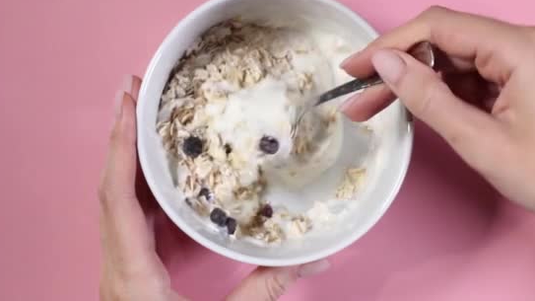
Query: What's the z-distance of the white ceramic bowl at 377,171 from the camera? Tell me briefly.
Result: The white ceramic bowl at 377,171 is at a depth of 21.0in.
Query: What's the z-distance of the metal spoon at 364,83 from the camera? Tell me briefly.
Result: The metal spoon at 364,83 is at a depth of 20.3in.
Query: Measure the width of the white ceramic bowl at 377,171 from the image. Tell me briefly.
Result: The white ceramic bowl at 377,171 is roughly 5.7in across.
